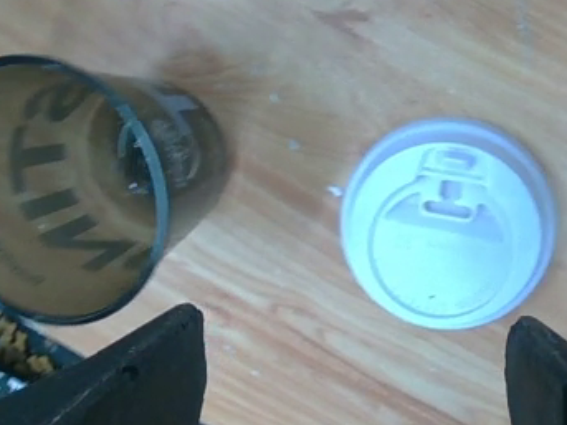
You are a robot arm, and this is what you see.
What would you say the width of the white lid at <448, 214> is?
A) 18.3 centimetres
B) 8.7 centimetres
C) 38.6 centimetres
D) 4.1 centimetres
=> B
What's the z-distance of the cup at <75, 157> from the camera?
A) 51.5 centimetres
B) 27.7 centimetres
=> B
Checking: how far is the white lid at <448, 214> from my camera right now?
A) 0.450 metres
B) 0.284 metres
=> B
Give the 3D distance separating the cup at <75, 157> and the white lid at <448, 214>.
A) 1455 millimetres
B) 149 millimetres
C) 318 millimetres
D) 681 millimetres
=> B
